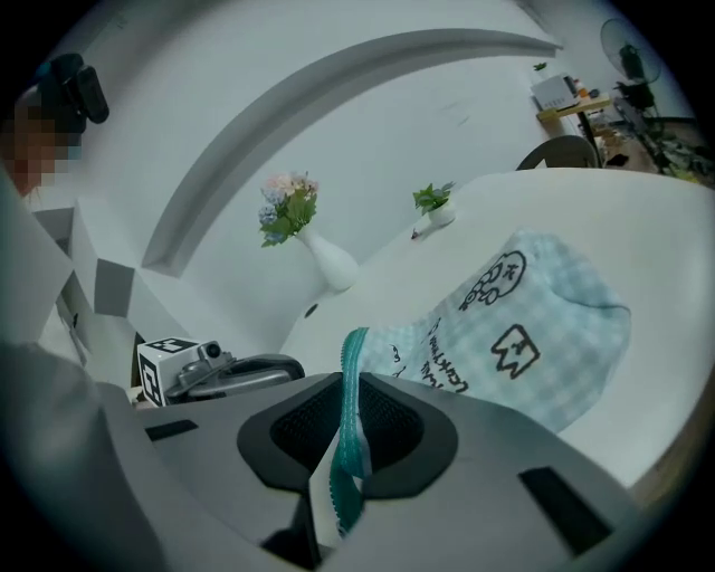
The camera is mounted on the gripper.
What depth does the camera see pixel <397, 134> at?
approx. 55.4 centimetres

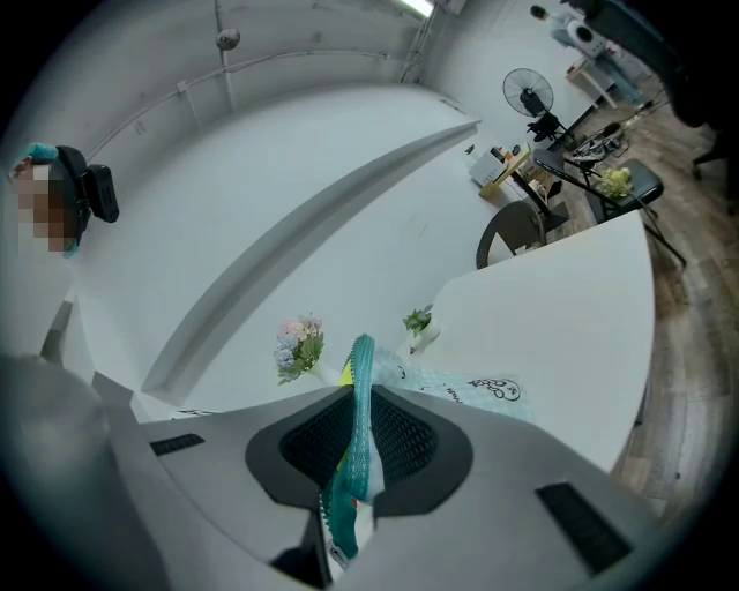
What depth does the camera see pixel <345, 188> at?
approx. 90.8 centimetres

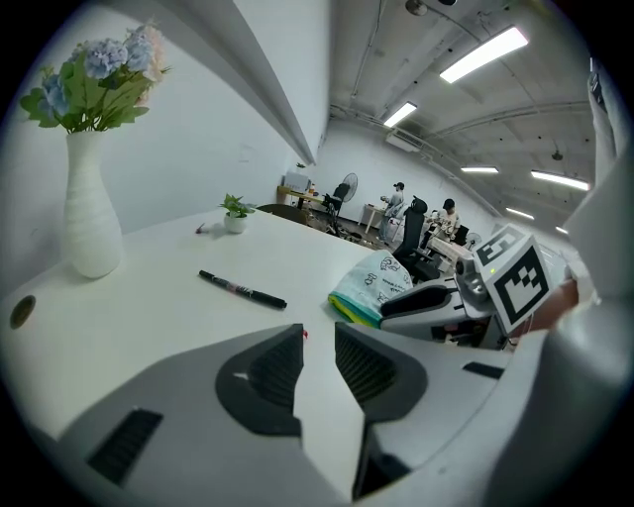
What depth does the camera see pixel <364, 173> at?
approx. 394.2 centimetres

